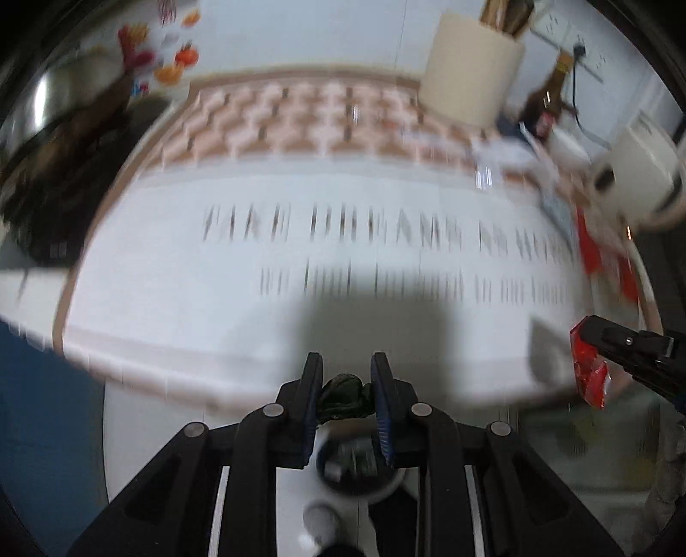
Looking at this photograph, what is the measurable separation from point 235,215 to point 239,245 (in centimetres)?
4.7

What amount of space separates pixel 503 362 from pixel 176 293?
34.5 cm

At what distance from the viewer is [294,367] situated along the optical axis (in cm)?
21.7

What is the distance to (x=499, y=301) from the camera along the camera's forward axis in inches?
10.16

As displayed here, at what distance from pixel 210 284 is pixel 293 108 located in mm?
379

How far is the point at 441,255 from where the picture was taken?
278mm

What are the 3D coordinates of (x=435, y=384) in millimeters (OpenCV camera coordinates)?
(79, 84, 218)

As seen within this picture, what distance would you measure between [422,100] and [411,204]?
257 mm

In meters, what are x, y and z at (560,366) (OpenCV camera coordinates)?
(0.253, 0.090, 0.229)

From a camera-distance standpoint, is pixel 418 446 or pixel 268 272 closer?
pixel 418 446

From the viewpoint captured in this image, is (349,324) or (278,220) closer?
(349,324)

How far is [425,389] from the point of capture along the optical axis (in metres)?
0.22

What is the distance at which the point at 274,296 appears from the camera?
0.797ft

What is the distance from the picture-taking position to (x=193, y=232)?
270 millimetres

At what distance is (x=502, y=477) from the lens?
0.05 metres

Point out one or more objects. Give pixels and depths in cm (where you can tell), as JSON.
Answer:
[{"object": "round white-rimmed bin", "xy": [358, 471]}, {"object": "red packet", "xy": [592, 377]}, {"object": "dark green wad", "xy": [343, 396], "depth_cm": 10.7}]

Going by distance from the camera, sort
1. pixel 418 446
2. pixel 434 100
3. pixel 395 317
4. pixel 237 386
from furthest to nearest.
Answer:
1. pixel 434 100
2. pixel 395 317
3. pixel 237 386
4. pixel 418 446

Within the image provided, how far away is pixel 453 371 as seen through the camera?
223 mm
